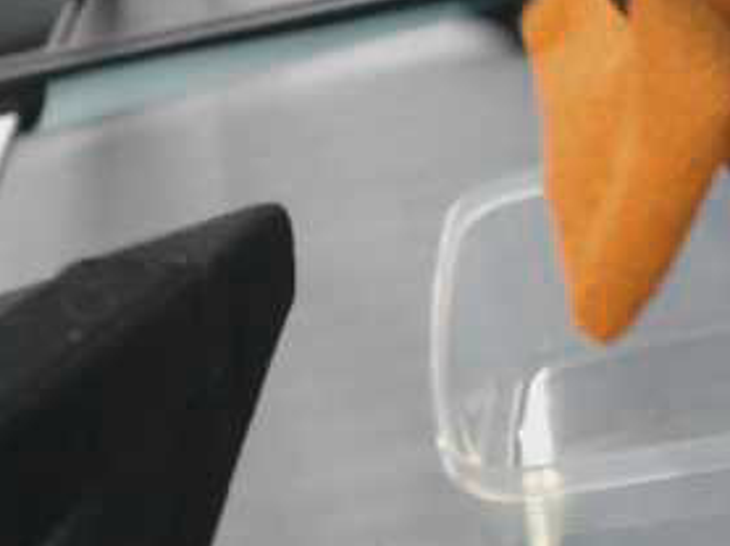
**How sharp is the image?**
Soft and somewhat blurry

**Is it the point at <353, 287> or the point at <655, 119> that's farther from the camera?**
The point at <353, 287> sits farther back.

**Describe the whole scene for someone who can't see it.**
A clear plastic container sits on a grey surface, with a pointed orange object reaching over it from the upper right. A dark, tapered piece that looks like a gripper finger comes in from the lower left. A dark bar and a pale teal strip run across the top left.

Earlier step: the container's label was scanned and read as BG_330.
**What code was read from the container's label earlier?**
BG_330

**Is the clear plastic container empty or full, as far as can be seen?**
It looks empty

